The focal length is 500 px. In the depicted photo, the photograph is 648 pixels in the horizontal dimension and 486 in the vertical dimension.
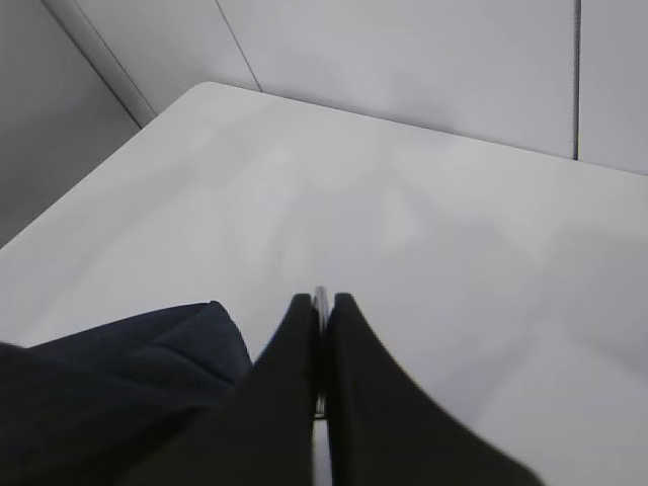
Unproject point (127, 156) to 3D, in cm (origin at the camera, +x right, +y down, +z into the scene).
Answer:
(-27.1, -9.3, 68.0)

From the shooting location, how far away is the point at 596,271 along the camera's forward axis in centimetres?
32.7

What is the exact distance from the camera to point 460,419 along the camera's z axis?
299 mm

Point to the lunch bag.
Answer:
[112,396]

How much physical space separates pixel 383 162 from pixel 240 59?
0.259m

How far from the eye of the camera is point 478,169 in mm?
425

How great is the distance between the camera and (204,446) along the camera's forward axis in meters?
0.063

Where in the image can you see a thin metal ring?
[319, 297]

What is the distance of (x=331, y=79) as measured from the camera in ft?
1.737

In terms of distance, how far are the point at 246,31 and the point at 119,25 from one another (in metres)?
0.308

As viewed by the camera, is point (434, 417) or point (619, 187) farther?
point (619, 187)

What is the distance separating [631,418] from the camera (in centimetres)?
26.5

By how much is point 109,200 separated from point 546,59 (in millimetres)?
506

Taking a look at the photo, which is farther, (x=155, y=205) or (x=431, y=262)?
(x=155, y=205)

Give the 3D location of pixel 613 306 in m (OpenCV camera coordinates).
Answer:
(0.176, 0.050, 0.308)

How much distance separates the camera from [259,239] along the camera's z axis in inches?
18.55

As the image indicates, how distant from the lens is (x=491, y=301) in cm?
34.2

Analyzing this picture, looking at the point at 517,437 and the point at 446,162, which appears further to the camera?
the point at 446,162

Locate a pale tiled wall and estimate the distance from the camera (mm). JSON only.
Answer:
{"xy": [406, 52], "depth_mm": 426}

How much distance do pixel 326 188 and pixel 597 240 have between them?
23.8 centimetres
